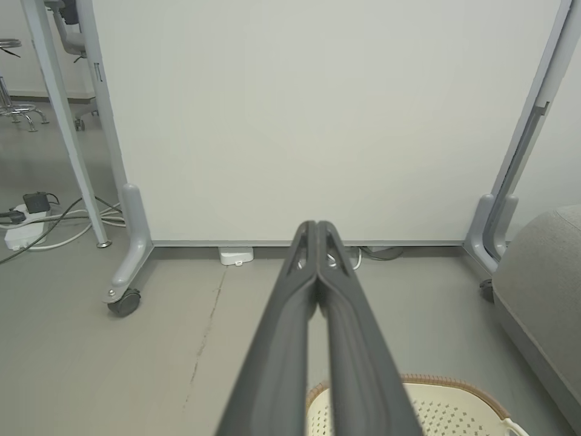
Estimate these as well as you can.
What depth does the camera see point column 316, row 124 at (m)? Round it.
Around 0.69 m.
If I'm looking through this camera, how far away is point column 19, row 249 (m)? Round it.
Around 0.94 m.
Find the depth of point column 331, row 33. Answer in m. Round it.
Around 0.59 m.
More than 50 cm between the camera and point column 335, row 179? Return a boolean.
True
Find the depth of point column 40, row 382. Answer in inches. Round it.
Around 23 in.
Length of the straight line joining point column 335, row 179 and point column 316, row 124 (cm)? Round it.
Around 15 cm.
